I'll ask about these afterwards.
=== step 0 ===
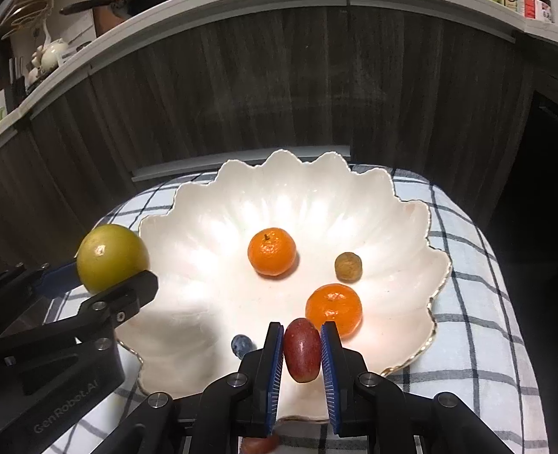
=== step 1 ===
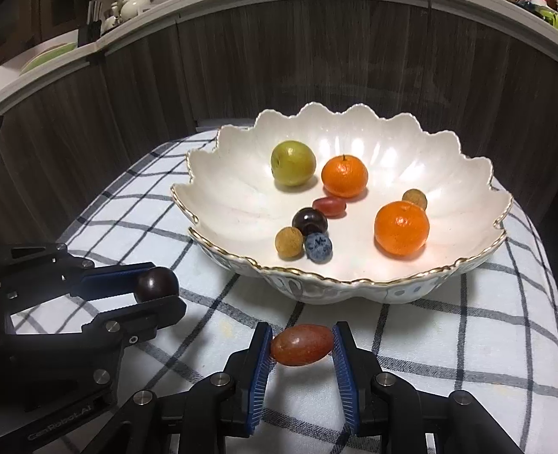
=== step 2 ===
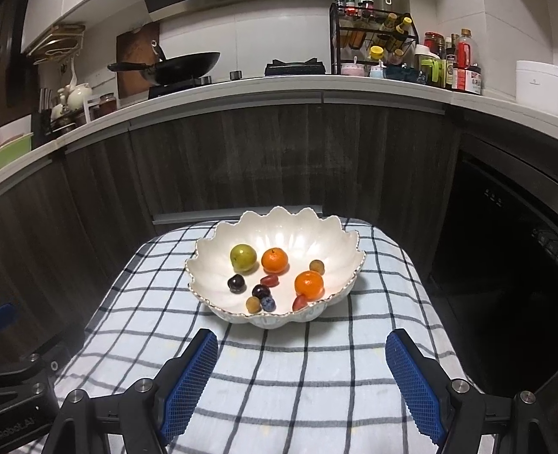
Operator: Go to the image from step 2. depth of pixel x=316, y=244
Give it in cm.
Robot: Depth: 49.5 cm.
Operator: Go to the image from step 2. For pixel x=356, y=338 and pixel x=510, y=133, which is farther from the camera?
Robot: Pixel x=510, y=133 is further.
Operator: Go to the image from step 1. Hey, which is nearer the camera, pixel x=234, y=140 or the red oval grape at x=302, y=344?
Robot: The red oval grape at x=302, y=344, by the look of it.
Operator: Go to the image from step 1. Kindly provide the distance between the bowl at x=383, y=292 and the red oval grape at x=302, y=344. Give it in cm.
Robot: Around 4.8 cm.
